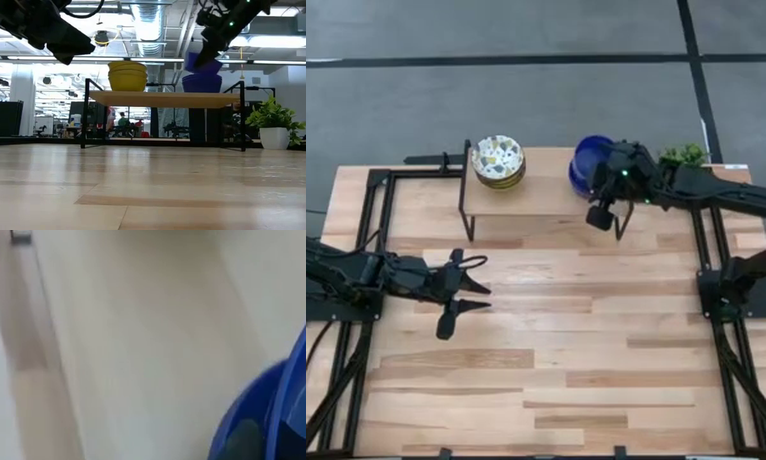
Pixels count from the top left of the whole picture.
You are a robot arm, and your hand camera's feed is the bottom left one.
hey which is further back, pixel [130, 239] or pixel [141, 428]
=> Pixel [130, 239], by depth.
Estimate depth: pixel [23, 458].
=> About 12.5 in.
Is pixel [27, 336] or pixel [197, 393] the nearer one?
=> It looks like pixel [197, 393] is nearer.
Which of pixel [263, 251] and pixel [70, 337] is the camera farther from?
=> Probably pixel [263, 251].
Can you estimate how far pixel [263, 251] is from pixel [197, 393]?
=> My estimate is 4.7 in.
